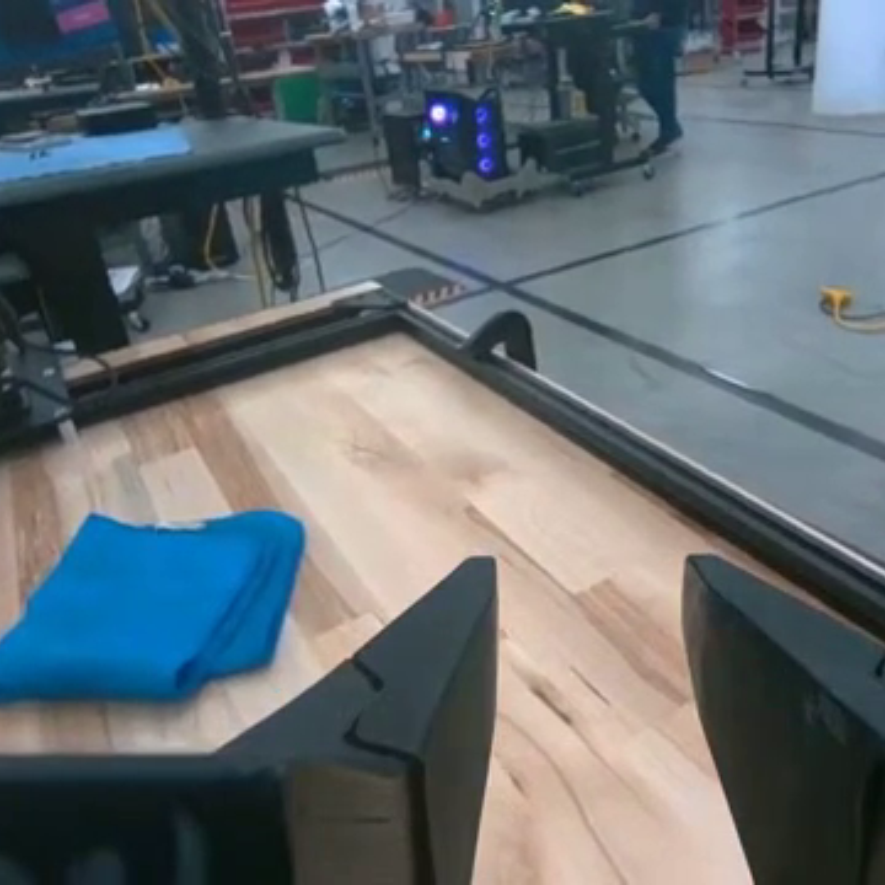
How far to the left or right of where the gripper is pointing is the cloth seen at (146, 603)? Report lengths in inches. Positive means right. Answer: -8.4
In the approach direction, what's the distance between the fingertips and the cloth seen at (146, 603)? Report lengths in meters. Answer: 0.282
